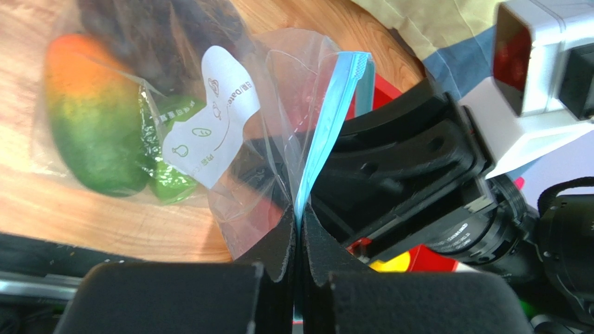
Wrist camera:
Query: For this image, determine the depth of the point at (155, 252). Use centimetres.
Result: Estimated at 31.0 cm.
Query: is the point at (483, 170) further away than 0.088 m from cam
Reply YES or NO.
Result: YES
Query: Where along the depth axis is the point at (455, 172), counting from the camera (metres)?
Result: That's 0.131 m.
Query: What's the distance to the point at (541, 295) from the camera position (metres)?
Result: Roughly 0.188 m from the viewpoint.
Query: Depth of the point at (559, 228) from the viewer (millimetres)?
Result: About 156 mm from the camera.
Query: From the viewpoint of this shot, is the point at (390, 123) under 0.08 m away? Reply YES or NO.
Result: NO
